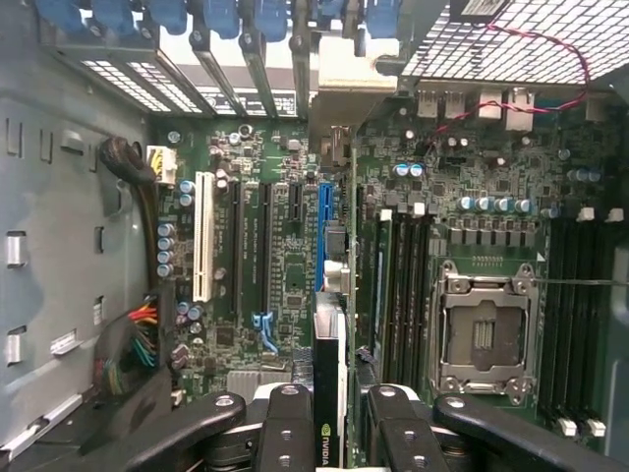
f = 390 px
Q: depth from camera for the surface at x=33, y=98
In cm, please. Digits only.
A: 15.5
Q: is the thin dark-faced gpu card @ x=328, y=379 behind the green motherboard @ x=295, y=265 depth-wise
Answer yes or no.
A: no
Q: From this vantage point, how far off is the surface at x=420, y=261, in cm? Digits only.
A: 26.7
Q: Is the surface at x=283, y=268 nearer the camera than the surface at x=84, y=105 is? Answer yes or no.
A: no
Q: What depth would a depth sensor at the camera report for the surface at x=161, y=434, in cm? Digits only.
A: 8.4
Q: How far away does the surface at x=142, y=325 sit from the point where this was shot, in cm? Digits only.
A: 23.8
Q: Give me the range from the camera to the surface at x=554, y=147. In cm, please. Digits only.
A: 26.8
